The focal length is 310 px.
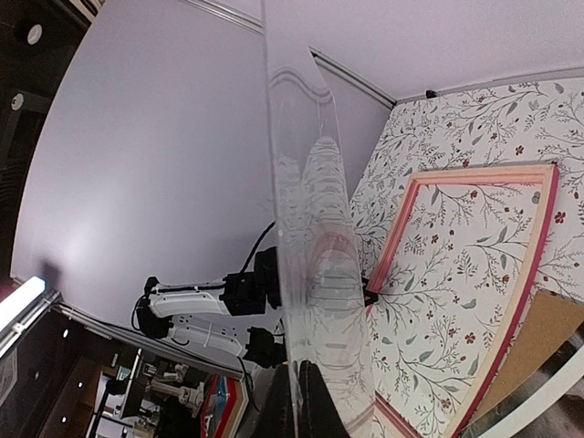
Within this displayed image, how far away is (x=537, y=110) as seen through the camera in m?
0.370

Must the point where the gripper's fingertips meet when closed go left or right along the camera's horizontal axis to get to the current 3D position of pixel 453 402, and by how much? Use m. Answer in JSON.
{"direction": "right", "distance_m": 0.212}

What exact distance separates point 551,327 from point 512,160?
0.865 ft

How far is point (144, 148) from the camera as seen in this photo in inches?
30.65

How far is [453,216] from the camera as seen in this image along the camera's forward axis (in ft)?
1.599

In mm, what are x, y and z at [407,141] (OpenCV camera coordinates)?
(280, -185, 717)

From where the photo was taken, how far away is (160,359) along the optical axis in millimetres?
1055

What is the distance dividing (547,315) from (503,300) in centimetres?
7.3

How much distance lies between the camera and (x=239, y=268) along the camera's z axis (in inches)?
35.70

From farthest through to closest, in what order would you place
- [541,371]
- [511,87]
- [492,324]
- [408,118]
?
[408,118] → [511,87] → [492,324] → [541,371]

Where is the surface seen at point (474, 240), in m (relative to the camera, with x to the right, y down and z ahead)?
(0.278, 0.036, 0.424)

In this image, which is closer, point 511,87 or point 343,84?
point 511,87

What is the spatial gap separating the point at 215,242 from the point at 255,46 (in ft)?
1.883

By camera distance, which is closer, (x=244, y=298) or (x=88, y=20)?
(x=244, y=298)

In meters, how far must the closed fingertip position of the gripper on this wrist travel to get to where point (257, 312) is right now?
0.502

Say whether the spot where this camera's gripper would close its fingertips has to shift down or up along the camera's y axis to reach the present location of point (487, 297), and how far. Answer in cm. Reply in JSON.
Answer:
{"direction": "down", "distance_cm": 5.8}

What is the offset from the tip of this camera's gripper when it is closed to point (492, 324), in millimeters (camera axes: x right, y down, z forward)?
(258, 88, 239)

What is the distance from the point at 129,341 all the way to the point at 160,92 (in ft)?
2.526

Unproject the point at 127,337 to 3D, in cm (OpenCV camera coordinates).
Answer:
(-53.8, 38.8, 85.5)

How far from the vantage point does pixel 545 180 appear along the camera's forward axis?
12.93 inches

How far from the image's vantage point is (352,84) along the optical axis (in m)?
0.867

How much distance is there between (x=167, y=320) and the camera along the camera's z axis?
0.641m

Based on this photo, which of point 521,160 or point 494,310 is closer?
point 494,310

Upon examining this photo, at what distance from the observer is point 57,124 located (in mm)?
699

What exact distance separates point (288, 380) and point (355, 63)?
33.41 inches

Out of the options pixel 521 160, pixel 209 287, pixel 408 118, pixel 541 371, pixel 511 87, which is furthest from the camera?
pixel 408 118

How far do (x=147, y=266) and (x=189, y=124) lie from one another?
430 mm
